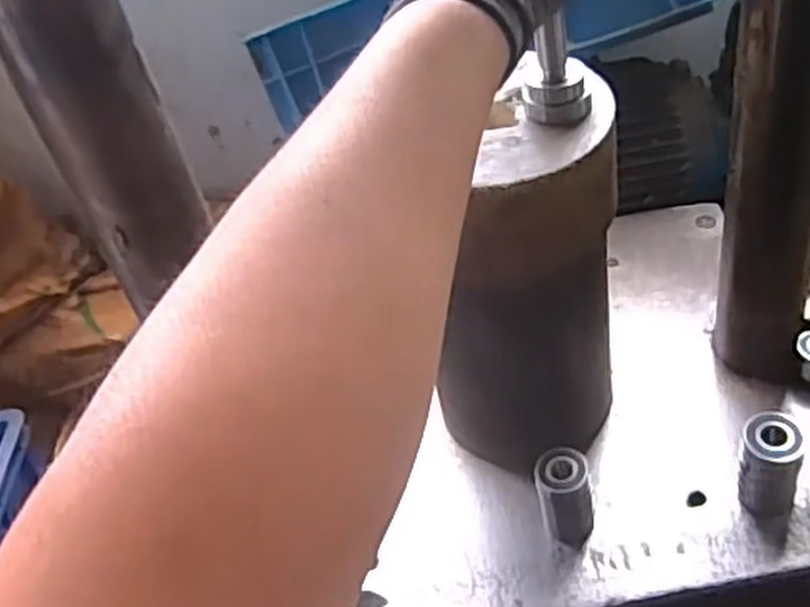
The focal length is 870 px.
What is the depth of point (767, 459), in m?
0.56
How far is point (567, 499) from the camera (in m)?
0.56
